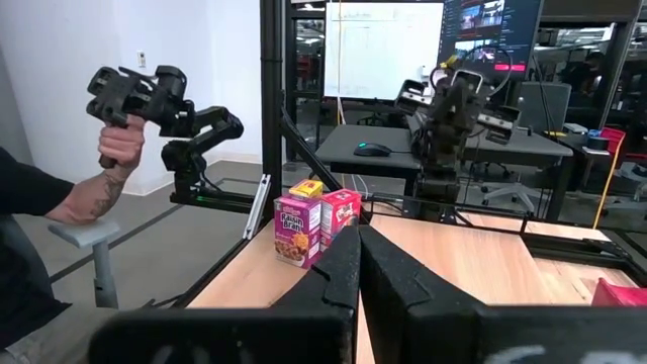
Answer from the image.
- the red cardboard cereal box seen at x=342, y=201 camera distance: 60.2 cm
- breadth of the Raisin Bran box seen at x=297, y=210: 8.3 cm
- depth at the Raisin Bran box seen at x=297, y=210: 57.4 cm
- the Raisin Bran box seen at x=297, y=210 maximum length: 12.6 cm
